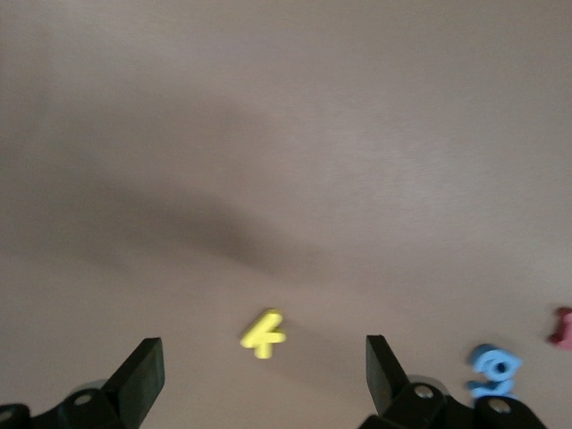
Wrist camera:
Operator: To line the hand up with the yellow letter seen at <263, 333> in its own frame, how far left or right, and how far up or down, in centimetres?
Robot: Move the gripper 0.6 centimeters left and 3.5 centimeters down.
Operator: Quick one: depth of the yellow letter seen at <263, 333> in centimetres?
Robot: It's about 24.9 centimeters away.
